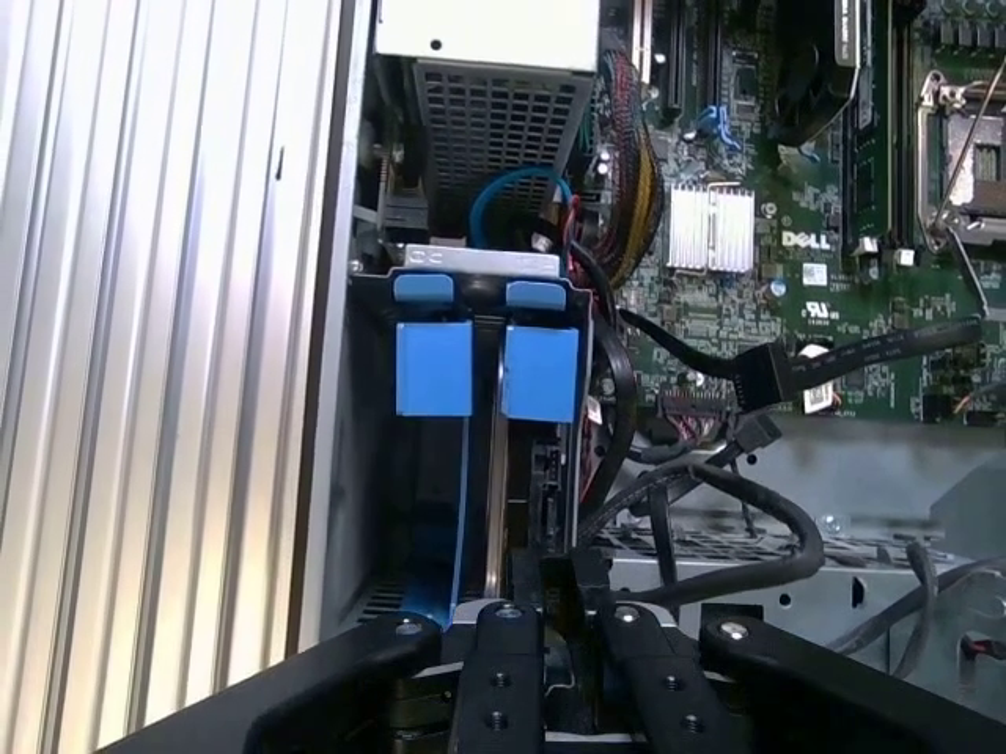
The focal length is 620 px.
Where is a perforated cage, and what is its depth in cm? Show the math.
Location: (494, 121)
Endpoints: (428, 138), (580, 119)
Size in the image = sqrt((580 - 428)**2 + (138 - 119)**2) = 153 px
True size ~ 5.2 cm
Depth = focal length * true size / size in the image = 620 * 5.2 / 153 = 21.1 cm
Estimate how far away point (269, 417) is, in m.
0.322
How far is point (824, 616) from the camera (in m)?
0.230
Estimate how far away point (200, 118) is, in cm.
33.4
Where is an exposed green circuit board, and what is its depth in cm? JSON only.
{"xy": [720, 313], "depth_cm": 31.8}
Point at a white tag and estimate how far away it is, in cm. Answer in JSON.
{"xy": [815, 274], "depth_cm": 32.2}
